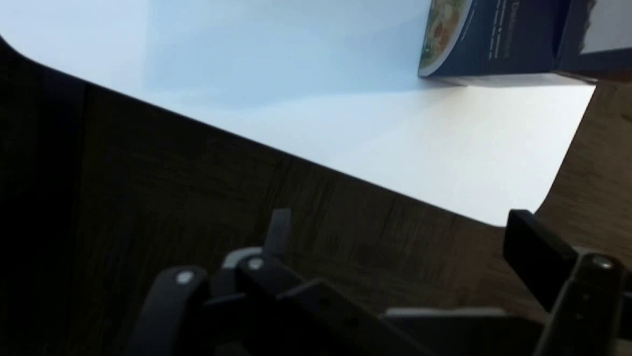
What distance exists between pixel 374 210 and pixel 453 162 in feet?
2.300

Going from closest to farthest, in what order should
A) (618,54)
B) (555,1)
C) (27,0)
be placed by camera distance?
(618,54), (555,1), (27,0)

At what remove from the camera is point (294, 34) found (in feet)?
0.906

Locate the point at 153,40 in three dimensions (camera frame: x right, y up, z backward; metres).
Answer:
(-0.104, 0.088, -0.255)

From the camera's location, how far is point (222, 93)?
10.73 inches

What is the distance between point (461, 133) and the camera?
1.047ft

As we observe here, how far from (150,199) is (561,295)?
0.907m

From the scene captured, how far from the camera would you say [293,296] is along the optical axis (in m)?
0.093

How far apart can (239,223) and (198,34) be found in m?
0.724

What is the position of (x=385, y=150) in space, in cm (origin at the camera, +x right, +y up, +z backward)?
(5.5, 2.1, -31.0)

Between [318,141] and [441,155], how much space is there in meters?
0.104

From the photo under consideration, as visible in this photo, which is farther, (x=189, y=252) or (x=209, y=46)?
(x=189, y=252)

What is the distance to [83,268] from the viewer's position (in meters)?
0.898

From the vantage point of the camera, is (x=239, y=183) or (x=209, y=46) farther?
(x=239, y=183)

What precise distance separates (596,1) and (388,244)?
93.2cm

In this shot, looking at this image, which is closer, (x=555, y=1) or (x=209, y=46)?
(x=555, y=1)

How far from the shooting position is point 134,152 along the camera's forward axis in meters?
0.862

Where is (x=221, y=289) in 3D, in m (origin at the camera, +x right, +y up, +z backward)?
(-0.027, -0.032, -0.112)

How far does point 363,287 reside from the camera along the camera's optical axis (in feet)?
3.483

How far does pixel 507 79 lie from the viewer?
8.64 inches

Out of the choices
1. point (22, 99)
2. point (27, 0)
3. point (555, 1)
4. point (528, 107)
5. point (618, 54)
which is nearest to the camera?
point (618, 54)

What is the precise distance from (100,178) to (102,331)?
37.4 cm

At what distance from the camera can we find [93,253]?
35.18 inches
